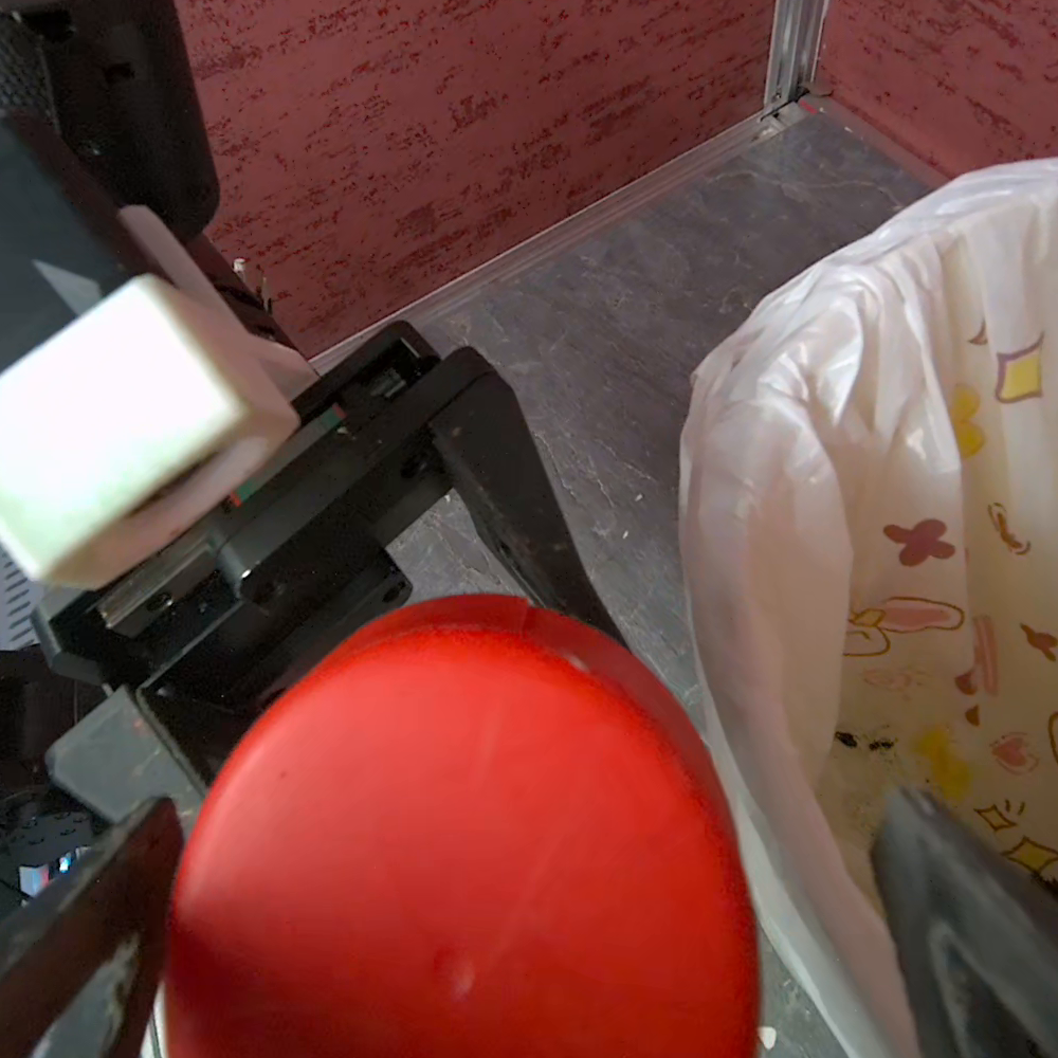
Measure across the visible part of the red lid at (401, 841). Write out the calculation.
Actual size ≈ 5.9 cm
Opposite edges: (190, 841), (734, 841)
Size in pixels = 734 - 190 = 544 px
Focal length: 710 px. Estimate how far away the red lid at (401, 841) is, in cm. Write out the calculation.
Distance = focal length * actual size / size in pixels = 710 * 5.9 / 544 = 7.7 cm
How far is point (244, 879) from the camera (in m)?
0.076
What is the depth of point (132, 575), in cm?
15.3
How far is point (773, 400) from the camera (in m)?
0.191
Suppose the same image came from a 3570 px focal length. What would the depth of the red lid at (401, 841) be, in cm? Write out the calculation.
Distance = focal length * actual size / size in pixels = 3570 * 5.9 / 544 = 38.7 cm
